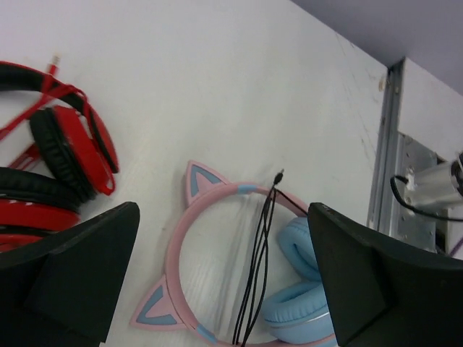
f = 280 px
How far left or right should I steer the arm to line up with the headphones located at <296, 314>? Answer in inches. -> right: 2.6
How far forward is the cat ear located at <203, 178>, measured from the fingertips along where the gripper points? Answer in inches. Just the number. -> 4.9
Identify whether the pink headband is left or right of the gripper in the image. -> left
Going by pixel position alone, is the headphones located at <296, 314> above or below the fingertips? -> below
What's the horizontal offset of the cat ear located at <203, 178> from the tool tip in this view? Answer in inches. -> left: 1.1
